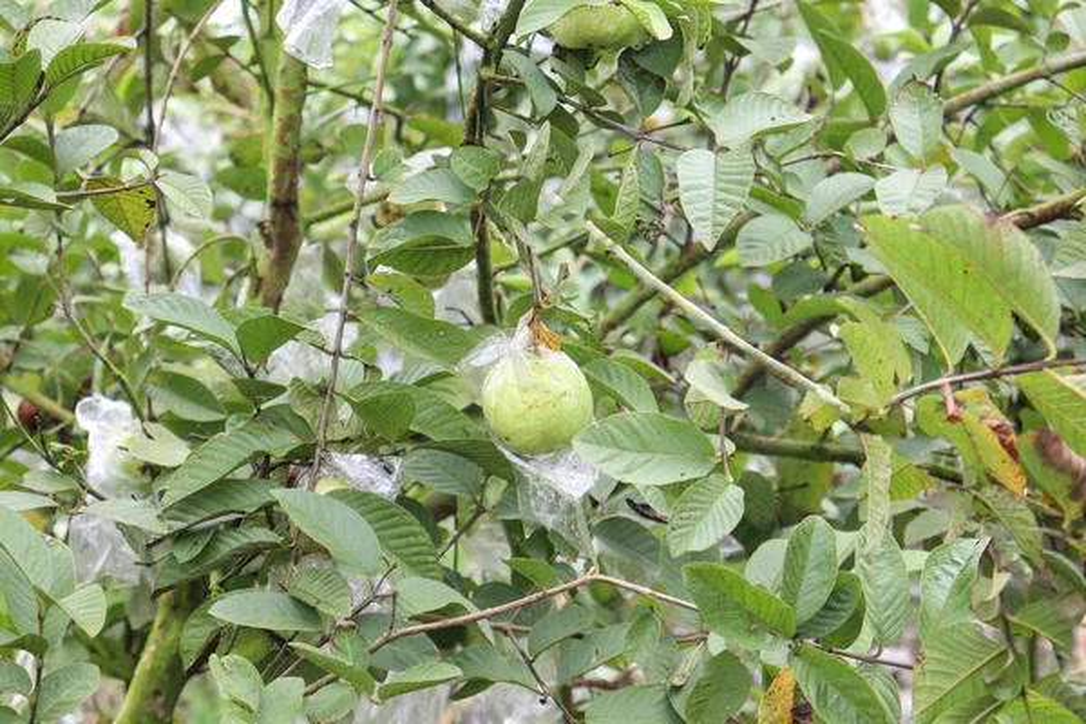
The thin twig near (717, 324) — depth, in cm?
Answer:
The camera is 133.5 centimeters from the thin twig near (717, 324).
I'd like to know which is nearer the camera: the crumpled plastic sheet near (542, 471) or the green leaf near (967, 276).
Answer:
Should be the green leaf.
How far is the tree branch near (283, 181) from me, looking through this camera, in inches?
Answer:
Somewhere near 72.2 inches.
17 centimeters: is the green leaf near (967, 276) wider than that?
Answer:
no
